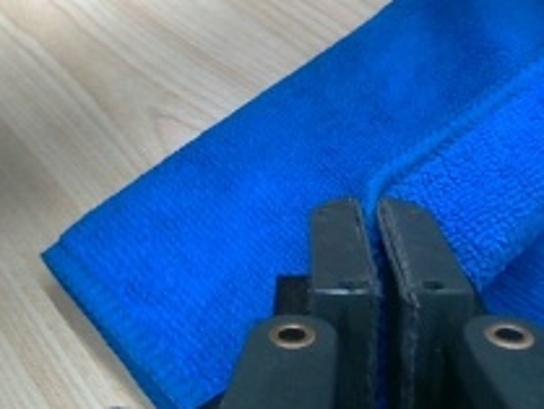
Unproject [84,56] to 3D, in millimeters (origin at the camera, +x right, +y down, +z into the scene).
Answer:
(-72, -57, 224)

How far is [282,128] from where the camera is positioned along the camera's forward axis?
0.591 ft

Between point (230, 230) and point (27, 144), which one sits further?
point (27, 144)

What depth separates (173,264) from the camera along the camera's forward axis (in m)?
0.15

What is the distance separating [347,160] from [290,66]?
0.05 meters

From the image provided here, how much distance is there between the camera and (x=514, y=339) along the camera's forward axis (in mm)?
68

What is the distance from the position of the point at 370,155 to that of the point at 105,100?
0.10m

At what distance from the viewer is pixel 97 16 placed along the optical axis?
238 millimetres

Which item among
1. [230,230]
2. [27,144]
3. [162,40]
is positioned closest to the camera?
[230,230]

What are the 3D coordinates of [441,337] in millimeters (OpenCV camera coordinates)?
(23, 18, 74)

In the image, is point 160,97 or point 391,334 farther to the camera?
point 160,97

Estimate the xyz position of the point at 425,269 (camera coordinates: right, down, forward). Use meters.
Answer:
(0.022, 0.009, 0.079)

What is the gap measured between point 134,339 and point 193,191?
0.167ft

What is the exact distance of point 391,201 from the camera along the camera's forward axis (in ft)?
0.34

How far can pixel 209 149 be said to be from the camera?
0.18 metres

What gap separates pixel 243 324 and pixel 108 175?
0.08m

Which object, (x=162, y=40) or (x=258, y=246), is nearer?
(x=258, y=246)

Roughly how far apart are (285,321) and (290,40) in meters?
0.16

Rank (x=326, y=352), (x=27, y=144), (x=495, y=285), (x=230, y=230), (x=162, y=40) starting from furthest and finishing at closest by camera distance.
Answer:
(x=162, y=40), (x=27, y=144), (x=230, y=230), (x=495, y=285), (x=326, y=352)

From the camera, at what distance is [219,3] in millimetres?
234

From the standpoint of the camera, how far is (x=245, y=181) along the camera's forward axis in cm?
17.0

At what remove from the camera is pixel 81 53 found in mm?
226

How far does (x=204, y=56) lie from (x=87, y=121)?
49 millimetres
